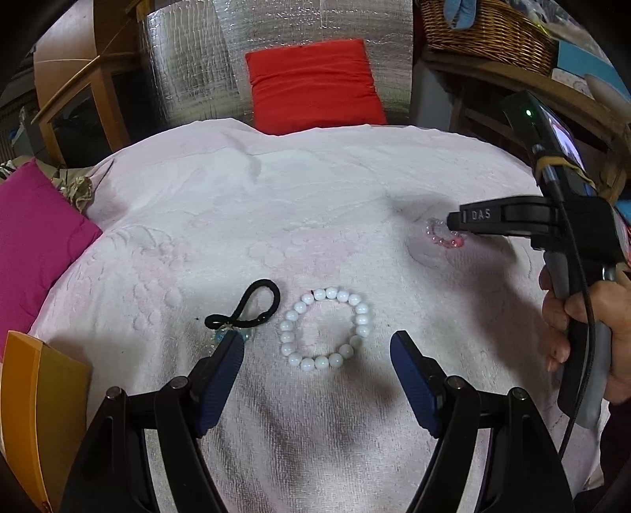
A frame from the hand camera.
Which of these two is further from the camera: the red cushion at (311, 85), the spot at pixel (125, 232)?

red cushion at (311, 85)

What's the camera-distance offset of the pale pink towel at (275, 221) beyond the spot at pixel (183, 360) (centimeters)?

9.2

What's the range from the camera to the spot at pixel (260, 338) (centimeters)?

17.8

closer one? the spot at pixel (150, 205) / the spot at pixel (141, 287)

spot at pixel (141, 287)

